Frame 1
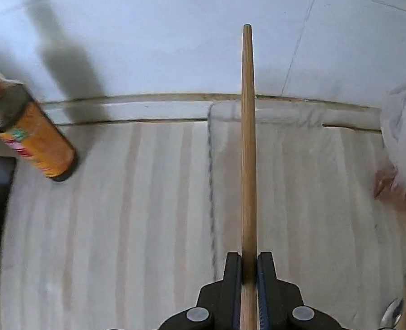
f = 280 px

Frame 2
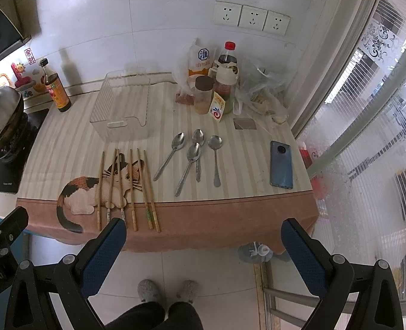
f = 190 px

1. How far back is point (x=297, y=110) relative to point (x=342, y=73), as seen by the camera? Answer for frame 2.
Point (x=297, y=110) is 0.252 m farther back.
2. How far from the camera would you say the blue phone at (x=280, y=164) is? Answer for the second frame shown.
About 0.522 m.
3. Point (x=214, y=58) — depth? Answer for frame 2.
Roughly 0.585 m from the viewpoint.
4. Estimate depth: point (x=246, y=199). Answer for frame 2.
Maybe 0.469 m.
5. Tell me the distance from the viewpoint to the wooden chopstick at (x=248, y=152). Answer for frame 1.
It's about 0.128 m away.
